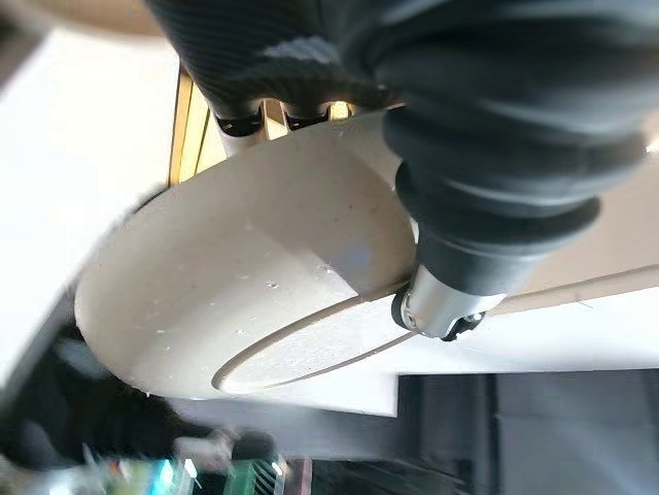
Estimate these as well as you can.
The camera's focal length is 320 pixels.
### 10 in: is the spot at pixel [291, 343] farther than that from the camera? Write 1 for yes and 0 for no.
0

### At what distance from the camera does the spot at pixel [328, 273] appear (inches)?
Roughly 4.3 in from the viewpoint.

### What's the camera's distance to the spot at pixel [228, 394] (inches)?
It's about 6.8 in away.

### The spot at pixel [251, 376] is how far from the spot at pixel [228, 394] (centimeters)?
Straight line: 2.5 cm.

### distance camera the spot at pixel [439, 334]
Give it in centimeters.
About 10.4 cm.

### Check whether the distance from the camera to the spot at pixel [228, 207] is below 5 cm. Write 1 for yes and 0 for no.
0

